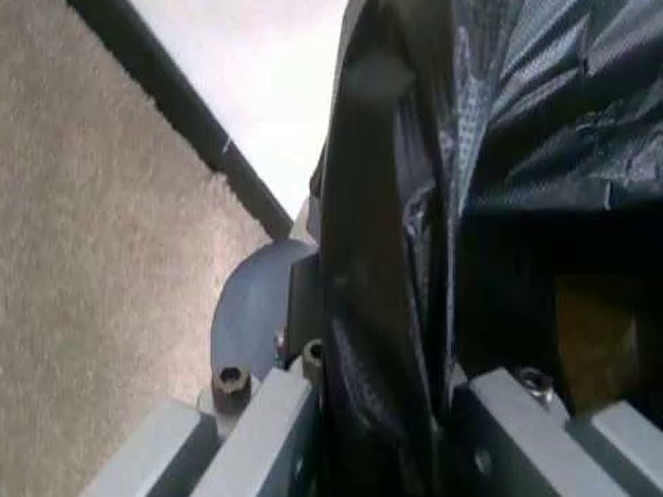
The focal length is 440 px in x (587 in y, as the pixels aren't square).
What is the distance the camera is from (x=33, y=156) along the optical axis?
1.166ft

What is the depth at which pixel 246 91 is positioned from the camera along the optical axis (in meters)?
0.472

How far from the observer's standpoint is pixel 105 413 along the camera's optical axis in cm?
41.0

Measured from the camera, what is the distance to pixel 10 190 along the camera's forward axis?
0.336 m

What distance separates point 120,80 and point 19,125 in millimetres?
118

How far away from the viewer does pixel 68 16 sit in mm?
391

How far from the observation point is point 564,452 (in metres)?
0.071

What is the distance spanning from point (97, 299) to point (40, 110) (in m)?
0.136

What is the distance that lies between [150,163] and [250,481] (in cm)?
46.5

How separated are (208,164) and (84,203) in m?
0.191

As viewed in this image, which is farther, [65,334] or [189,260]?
[189,260]

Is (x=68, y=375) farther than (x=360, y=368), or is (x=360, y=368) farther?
(x=68, y=375)

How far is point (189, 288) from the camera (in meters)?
0.535

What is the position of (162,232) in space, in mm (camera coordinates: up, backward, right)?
(13, -493, -193)

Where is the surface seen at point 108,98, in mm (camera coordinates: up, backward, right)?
(113, -429, -224)

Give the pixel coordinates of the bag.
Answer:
[533,122]

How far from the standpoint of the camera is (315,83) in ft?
1.489

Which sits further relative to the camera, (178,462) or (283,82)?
(283,82)
